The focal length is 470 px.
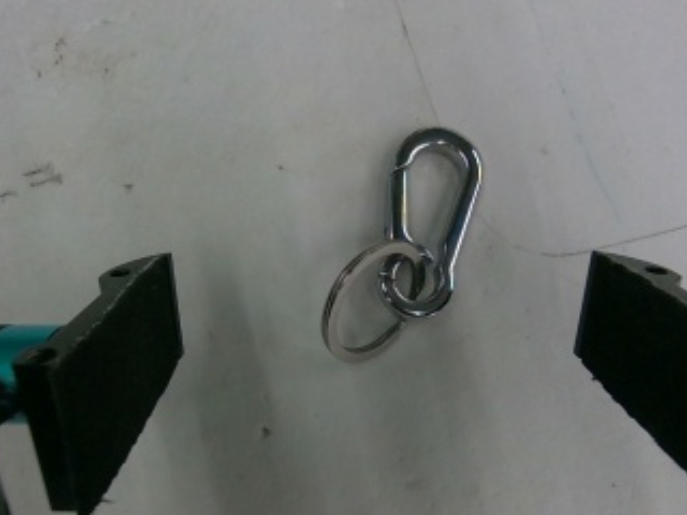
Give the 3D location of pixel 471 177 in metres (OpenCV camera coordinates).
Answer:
(0.033, -0.021, 0.120)

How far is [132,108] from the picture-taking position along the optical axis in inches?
4.60

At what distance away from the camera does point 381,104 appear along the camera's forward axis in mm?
123

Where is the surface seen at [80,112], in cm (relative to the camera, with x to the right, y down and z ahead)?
(-6.7, -3.7, 11.6)

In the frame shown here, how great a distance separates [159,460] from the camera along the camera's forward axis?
110 mm

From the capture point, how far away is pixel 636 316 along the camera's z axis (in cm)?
8.0

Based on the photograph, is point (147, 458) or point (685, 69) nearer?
point (147, 458)

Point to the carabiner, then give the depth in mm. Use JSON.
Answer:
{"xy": [432, 219], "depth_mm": 121}

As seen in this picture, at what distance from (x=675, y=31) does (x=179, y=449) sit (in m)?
0.173

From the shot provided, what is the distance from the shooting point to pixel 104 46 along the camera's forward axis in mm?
118

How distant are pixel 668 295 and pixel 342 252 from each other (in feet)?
0.223

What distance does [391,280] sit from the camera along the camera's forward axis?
0.383 ft

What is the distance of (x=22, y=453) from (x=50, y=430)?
52mm

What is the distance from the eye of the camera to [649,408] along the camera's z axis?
3.11 inches

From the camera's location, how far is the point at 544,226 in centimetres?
12.4

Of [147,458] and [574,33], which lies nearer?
[147,458]

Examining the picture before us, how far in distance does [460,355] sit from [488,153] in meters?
0.053
